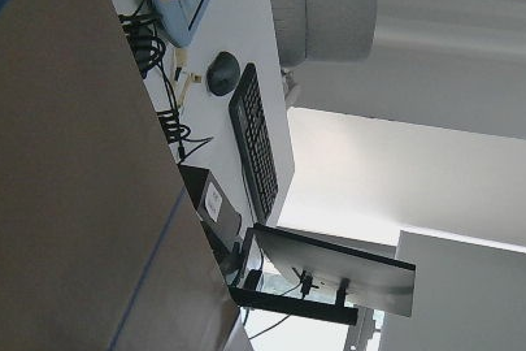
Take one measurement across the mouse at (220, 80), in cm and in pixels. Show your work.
True span ≈ 8.5 cm
Opposite edges: (213, 94), (232, 57)
Span in the image = √((232 − 213)² + (94 − 57)²) = 42 px
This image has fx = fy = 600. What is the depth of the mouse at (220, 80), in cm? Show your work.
Distance = focal length × true span / span in the image = 600 × 8.5 / 42 = 121.4 cm
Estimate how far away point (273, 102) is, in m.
1.573
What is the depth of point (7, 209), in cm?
53.8
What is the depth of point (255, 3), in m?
1.311
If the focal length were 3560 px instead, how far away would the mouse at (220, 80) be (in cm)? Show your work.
Distance = focal length × true span / span in the image = 3560 × 8.5 / 42 = 720.5 cm
